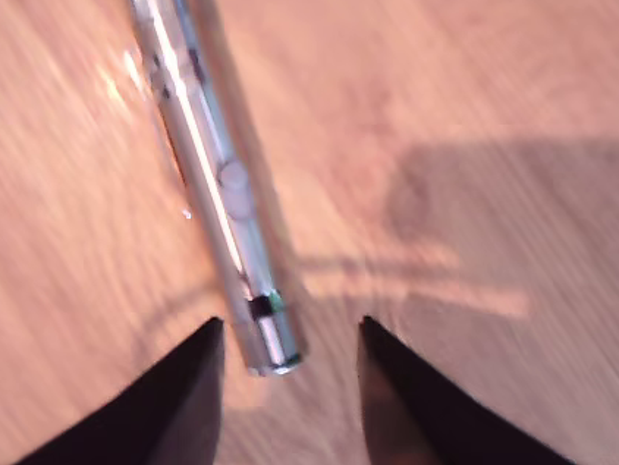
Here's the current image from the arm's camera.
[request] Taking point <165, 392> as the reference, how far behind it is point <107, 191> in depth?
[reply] Roughly 2.9 inches
